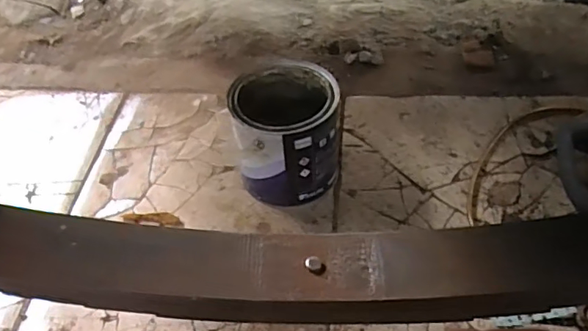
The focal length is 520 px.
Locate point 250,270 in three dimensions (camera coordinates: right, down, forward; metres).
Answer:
(-0.034, 0.082, 0.409)

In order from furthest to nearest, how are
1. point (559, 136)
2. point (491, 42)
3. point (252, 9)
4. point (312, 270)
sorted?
point (252, 9), point (491, 42), point (559, 136), point (312, 270)

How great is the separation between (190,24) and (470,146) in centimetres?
57.1

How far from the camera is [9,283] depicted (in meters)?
0.373

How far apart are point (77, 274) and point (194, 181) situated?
0.410 metres

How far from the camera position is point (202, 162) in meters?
0.820

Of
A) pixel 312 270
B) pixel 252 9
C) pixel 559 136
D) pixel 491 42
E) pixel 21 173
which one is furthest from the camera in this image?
pixel 252 9

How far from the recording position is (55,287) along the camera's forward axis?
1.256 feet

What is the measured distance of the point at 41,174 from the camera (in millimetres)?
831

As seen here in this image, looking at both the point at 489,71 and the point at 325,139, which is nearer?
the point at 325,139

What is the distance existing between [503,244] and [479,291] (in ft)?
0.139

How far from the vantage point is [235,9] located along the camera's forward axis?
1.047 meters

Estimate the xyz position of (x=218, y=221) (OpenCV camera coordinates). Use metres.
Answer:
(-0.108, 0.079, 0.741)

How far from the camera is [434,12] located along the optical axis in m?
1.012

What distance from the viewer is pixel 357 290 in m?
0.400

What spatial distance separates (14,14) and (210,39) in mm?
468

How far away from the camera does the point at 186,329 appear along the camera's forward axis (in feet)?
2.122

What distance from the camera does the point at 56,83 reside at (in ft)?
3.150

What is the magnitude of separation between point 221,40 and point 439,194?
50.6cm

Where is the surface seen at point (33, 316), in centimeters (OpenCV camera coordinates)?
(-34.0, 19.7, 67.2)

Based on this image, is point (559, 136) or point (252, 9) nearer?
point (559, 136)

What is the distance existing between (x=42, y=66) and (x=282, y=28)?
1.522 feet

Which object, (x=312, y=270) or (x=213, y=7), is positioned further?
(x=213, y=7)
